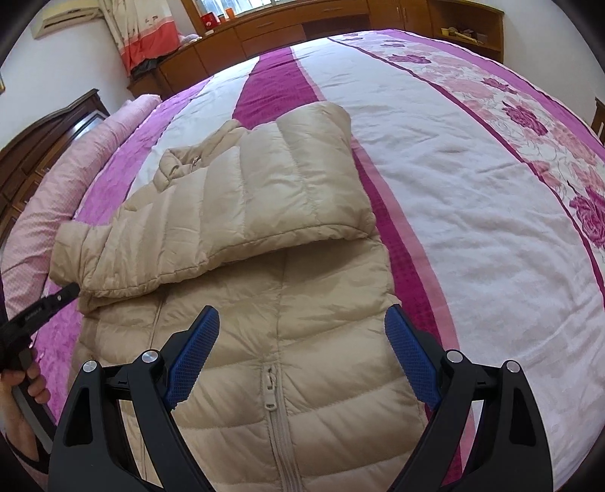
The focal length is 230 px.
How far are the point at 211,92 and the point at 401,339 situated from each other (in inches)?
37.56

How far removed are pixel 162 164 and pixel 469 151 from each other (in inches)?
18.38

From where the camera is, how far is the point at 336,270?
162 mm

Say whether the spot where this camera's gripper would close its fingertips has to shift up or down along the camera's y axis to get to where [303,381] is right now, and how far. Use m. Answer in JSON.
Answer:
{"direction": "down", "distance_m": 0.046}

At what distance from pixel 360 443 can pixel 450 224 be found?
178mm

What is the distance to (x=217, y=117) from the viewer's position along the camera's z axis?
465mm

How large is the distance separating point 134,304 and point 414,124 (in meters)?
0.408

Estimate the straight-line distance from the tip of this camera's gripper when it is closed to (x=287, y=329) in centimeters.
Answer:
2.9

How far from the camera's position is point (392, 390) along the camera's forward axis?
0.351ft

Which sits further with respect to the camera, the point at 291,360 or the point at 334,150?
the point at 334,150

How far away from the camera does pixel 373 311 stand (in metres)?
0.139

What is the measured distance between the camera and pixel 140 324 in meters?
0.191

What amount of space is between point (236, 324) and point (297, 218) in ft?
0.290

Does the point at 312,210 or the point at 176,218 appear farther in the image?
the point at 176,218

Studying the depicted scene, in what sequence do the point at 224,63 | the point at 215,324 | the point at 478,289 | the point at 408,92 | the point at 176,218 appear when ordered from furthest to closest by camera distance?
1. the point at 224,63
2. the point at 408,92
3. the point at 176,218
4. the point at 478,289
5. the point at 215,324

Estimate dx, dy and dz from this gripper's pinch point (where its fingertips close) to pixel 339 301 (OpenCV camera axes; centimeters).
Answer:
(2.4, -0.1, 1.9)

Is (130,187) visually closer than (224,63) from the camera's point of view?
Yes

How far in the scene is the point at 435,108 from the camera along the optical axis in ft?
0.861

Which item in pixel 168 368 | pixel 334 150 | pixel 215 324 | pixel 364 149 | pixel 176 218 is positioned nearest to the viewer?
pixel 168 368

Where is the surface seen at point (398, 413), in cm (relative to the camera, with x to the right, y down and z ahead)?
(5.4, 9.2, 9.7)

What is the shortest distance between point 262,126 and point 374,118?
0.164m

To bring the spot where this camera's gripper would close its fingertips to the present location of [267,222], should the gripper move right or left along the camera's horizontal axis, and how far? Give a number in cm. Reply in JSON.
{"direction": "left", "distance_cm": 2.4}

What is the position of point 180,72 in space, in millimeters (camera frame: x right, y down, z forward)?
(-1074, -1562, 1431)

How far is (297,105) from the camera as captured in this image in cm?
36.9

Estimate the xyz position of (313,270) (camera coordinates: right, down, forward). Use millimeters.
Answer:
(9, 16, 168)

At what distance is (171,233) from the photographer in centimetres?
19.6

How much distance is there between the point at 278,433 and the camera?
11.1 cm
